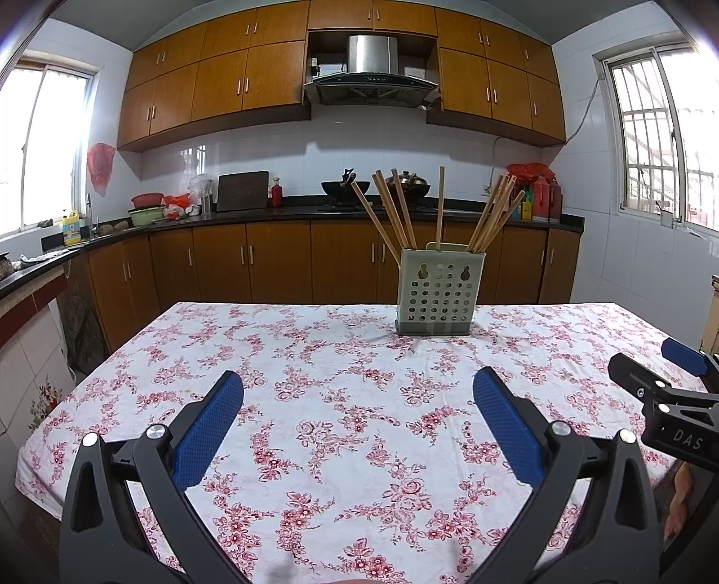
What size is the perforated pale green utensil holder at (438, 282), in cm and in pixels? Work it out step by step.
True size ≈ 15.5 cm
Opposite edges: (436, 335), (443, 243)
Size in the image = √((443 - 436)² + (335 - 243)²) = 92 px
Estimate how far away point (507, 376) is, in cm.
32.5
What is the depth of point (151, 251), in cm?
145.8
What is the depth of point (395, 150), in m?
1.872
